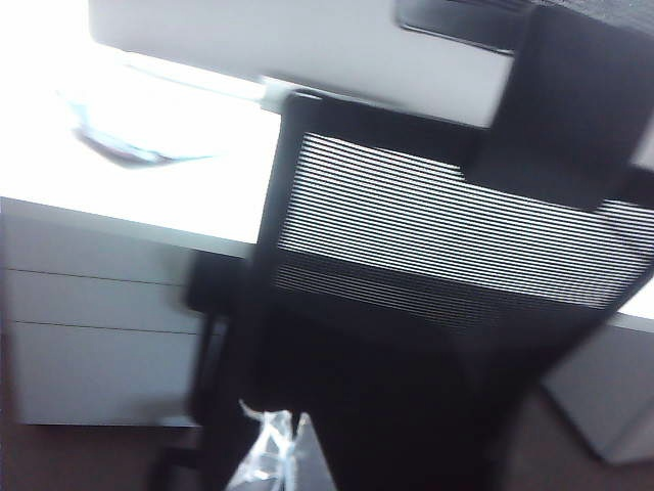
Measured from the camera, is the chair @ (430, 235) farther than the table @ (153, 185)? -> no
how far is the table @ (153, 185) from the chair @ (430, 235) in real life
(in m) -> 0.410 m
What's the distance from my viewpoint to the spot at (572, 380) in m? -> 1.547 m
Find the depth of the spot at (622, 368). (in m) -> 1.383 m
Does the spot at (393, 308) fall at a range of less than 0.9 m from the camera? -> yes
